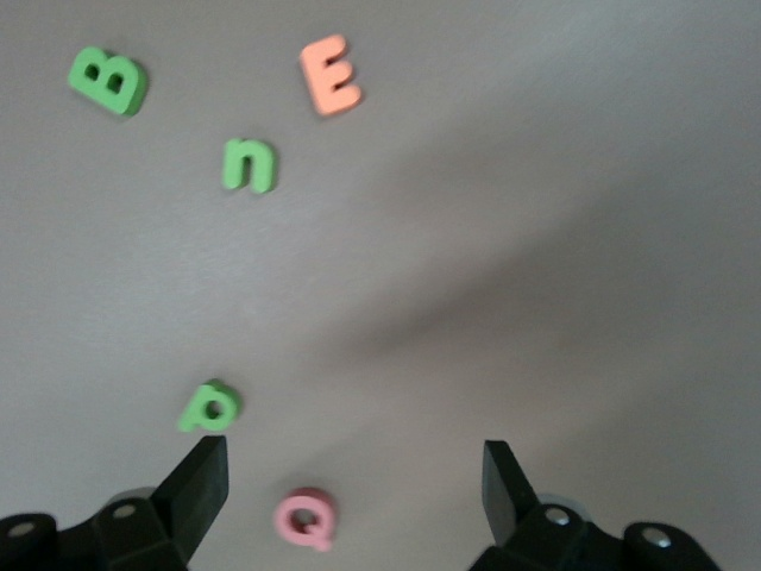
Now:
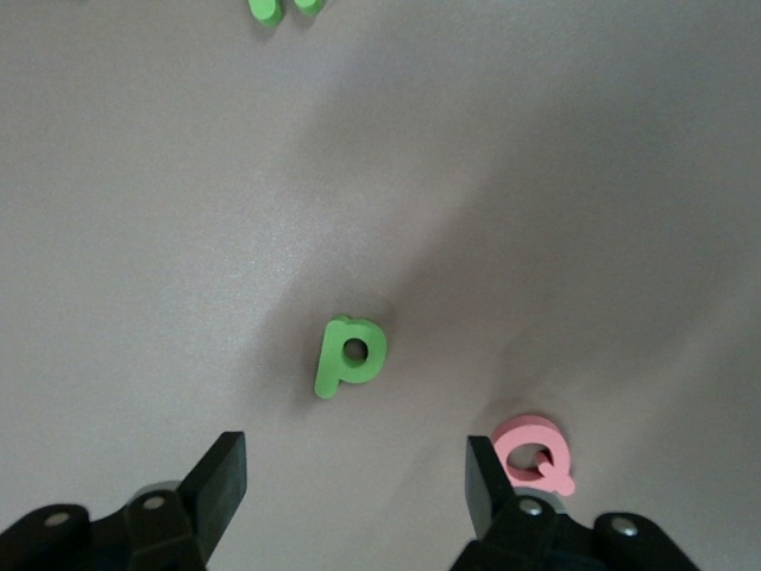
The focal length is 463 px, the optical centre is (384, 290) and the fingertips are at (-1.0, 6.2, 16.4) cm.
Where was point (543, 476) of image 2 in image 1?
[311, 533]
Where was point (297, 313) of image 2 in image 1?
[185, 368]
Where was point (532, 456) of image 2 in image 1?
[307, 517]
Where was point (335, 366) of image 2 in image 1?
[195, 413]
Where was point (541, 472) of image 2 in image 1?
[311, 530]
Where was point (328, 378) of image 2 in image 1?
[188, 419]
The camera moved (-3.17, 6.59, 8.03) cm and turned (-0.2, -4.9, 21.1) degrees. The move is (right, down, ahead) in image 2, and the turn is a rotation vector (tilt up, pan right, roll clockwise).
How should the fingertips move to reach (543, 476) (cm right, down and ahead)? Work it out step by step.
In image 1: (311, 533)
Lens distortion: small
Without the rotation = (311, 533) rotated by (0.2, 4.9, -21.1) degrees = (442, 533)
Disparity in x = 442 - 543 = -101 px
Pixels from centre = 442 - 384 = 58 px
Depth = (focal length * move right - pixels from centre * move ahead) / disparity = (463 * (-3.17) - 58 * 8.03) / (-101) = (-1467.71 - 465.74) / (-101) = -1933.45 / (-101) = 19.1 cm
Right of the camera = (x - centre x) * depth / focal length = (543 - 384) * 19.1 / 463 = 6.6 cm
Down from the camera = (y - centre y) * depth / focal length = (476 - 290) * 19.1 / 463 = 7.7 cm
Offset = (right, down, depth) - fingertips = (6.6, 7.7, 19.1) - (-1.0, 6.2, 16.4) = (7.6, 1.5, 2.7) cm
Between the fingers? no
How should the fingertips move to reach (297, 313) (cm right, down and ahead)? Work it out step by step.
In image 1: (185, 368)
Lens distortion: small
Without the rotation = (185, 368) rotated by (0.2, 4.9, -21.1) degrees = (269, 422)
Disparity in y = 422 - 313 = 109 px
Pixels from centre = 422 - 290 = 132 px
Depth = (focal length * move down - pixels from centre * move ahead) / disparity = (463 * 6.59 - 132 * 8.03) / 109 = (3051.17 - 1059.96) / 109 = 1991.21 / 109 = 18.3 cm
Right of the camera = (x - centre x) * depth / focal length = (297 - 384) * 18.3 / 463 = -3.4 cm
Down from the camera = (y - centre y) * depth / focal length = (313 - 290) * 18.3 / 463 = 0.9 cm
Offset = (right, down, depth) - fingertips = (-3.4, 0.9, 18.3) - (-1.0, 6.2, 16.4) = (-2.4, -5.3, 1.9) cm
Between the fingers? no
